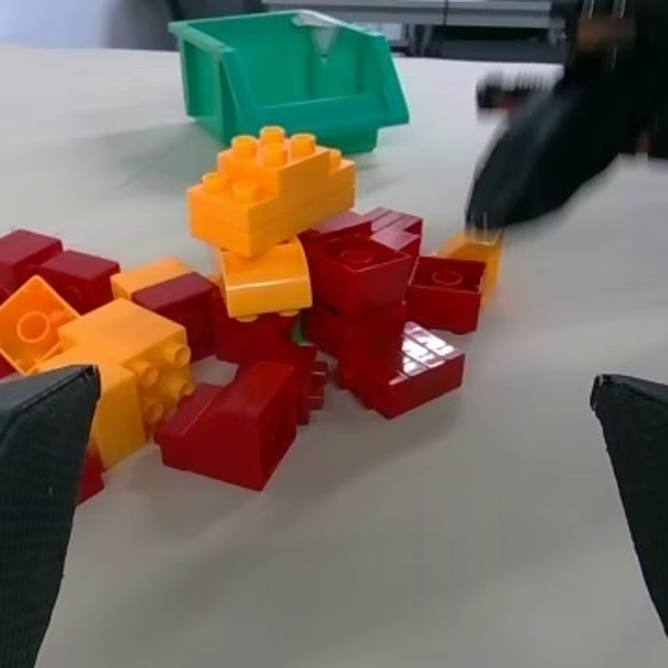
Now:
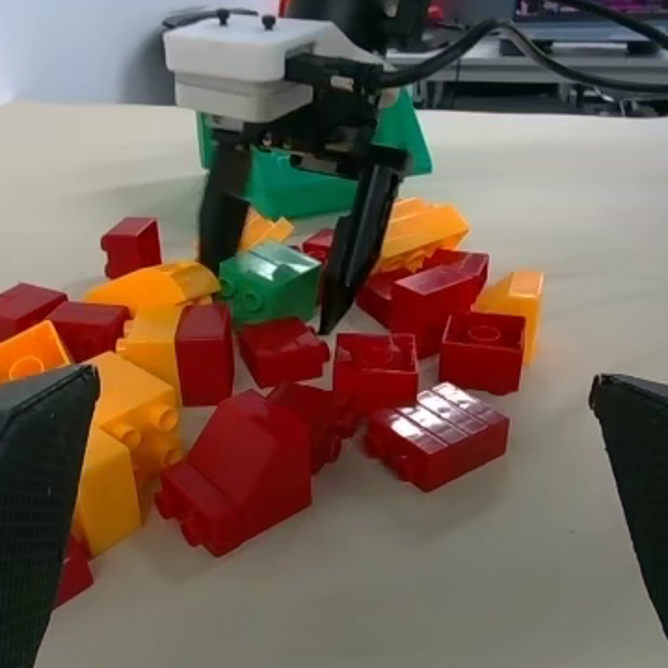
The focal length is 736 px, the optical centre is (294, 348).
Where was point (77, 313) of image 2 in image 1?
[71, 264]
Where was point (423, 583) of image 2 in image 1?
[384, 495]
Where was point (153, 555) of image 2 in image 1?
[147, 473]
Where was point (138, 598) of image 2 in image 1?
[134, 508]
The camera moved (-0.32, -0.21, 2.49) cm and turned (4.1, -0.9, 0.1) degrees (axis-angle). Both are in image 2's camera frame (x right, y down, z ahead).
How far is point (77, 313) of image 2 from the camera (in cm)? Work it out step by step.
Same point in image 1: (71, 264)
Lens distortion: small
Corrected for the turn = (71, 264) rotated by (-4.1, 0.9, -0.1) degrees = (85, 318)
Disparity in x = 85 - 77 = 8 px, too small to triangulate
Estimated depth ≈ 28.9 cm
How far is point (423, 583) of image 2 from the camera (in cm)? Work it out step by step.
Same point in image 1: (384, 495)
Lens distortion: small
Corrected for the turn = (384, 495) rotated by (-4.1, 0.9, -0.1) degrees = (398, 551)
Disparity in y = 551 - 583 = -32 px
Pixels from centre = 551 - 348 = 203 px
Depth = (focal length · move down - pixels from centre · move ahead) / disparity = (736 · (-0.21) - 203 · 2.49) / (-32) = (-154.56 - 505.47) / (-32) = -660.03 / (-32) = 20.6 cm
